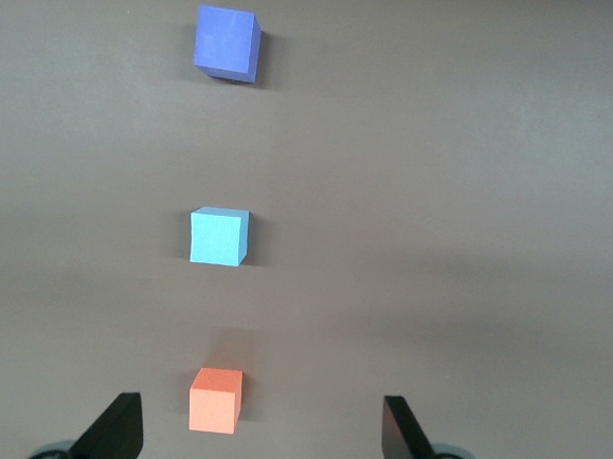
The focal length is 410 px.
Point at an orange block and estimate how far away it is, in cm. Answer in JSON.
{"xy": [215, 402], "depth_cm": 54.3}
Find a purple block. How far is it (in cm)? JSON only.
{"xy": [228, 42], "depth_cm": 43.4}
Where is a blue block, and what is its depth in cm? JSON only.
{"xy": [218, 236], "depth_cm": 48.0}
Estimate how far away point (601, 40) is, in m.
0.477
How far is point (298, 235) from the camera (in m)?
0.544
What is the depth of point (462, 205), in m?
0.528
